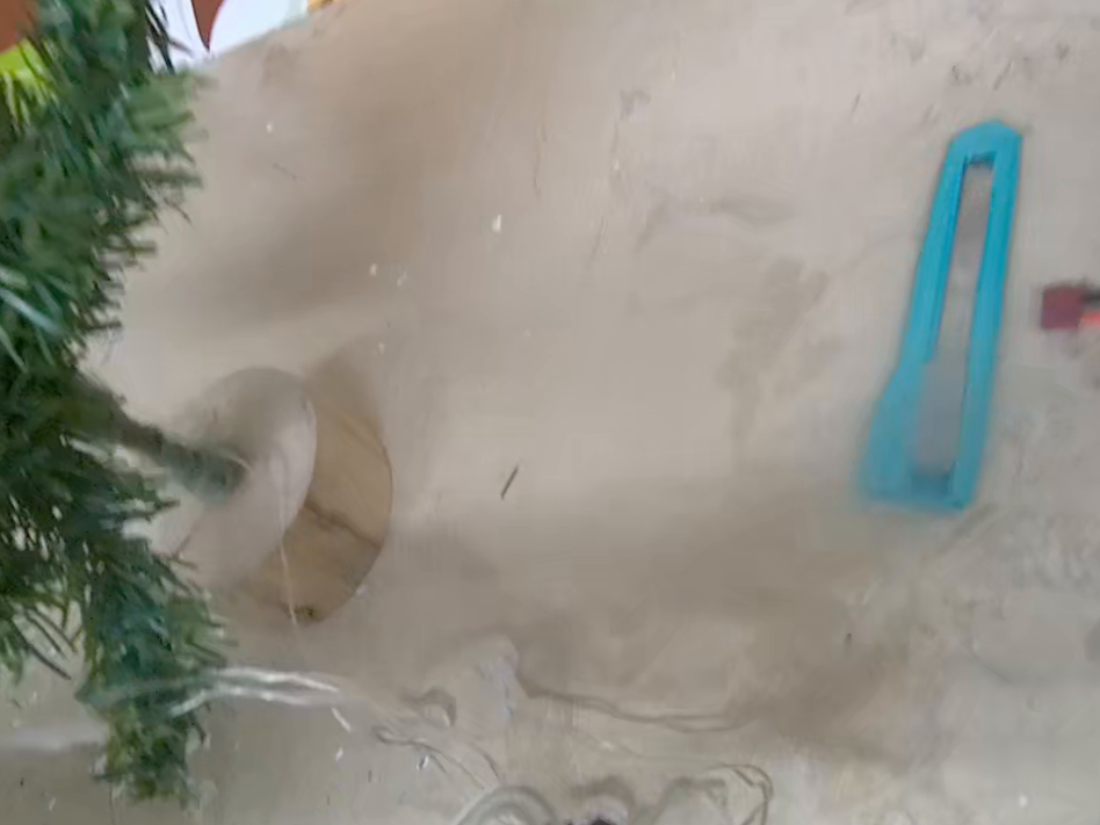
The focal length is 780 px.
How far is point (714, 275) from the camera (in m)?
0.32
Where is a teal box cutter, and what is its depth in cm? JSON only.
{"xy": [916, 490], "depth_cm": 24.5}
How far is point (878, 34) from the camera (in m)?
0.34
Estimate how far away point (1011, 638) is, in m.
0.23
